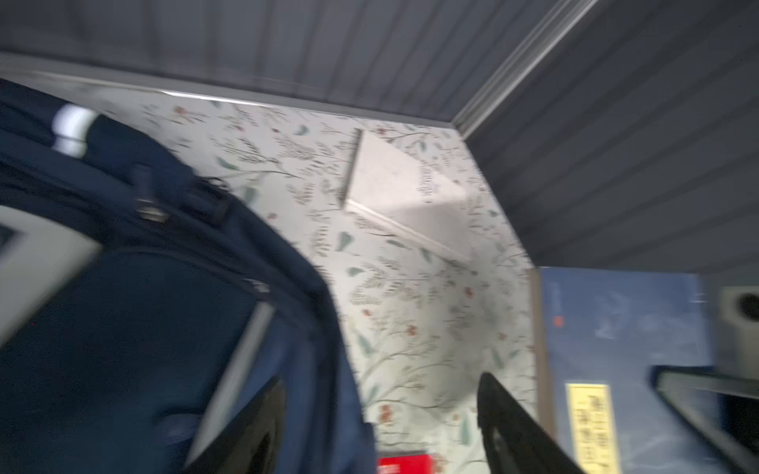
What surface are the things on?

They are on a pale surface with a leafy, floral pattern.

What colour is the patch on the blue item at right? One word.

Yellow

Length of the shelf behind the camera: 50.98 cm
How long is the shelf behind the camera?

The shelf behind the camera is 50.98 cm long.

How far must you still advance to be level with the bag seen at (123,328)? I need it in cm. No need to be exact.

7 cm.

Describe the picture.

A dark navy bag lies on a leaf-patterned surface near a pale flat wedge-shaped item, a dark blue item with a yellow patch and a small red object, with dark gripper fingers at the bottom edge and grey ridged panels behind.

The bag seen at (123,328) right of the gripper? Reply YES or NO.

NO.

